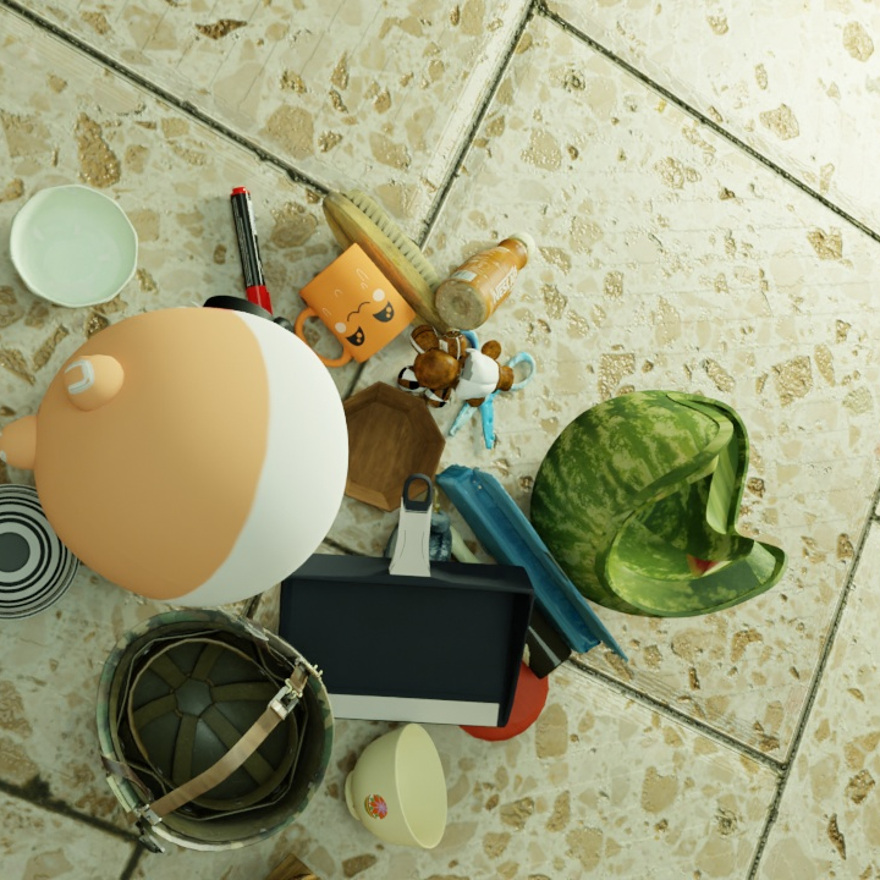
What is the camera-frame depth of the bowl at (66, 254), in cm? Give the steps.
Edges: (9, 246), (139, 246)
True size across the line of sight ≈ 12.3 cm
Size in the image = 139 - 9 = 130 px
Focal length ≈ 1120 px
Depth = focal length · true size / size in the image = 1120 · 12.3 / 130 = 106.0 cm
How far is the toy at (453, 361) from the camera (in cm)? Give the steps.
Edges: (413, 346), (526, 376)
True size across the line of sight ≈ 12.2 cm
Size in the image = √((526 - 413)² + (376 - 346)²) = 117 px
Depth = focal length · true size / size in the image = 1120 · 12.2 / 117 = 116.8 cm
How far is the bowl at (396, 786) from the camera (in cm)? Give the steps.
Edges: (405, 724), (405, 846)
True size across the line of sight ≈ 12.0 cm
Size in the image = 846 - 724 = 122 px
Depth = focal length · true size / size in the image = 1120 · 12.0 / 122 = 110.2 cm
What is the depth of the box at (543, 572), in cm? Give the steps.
Edges: (455, 465), (592, 648)
True size across the line of sight ≈ 23.1 cm
Size in the image = √((592 - 455)² + (648 - 465)²) = 229 px
Depth = focal length · true size / size in the image = 1120 · 23.1 / 229 = 113.0 cm
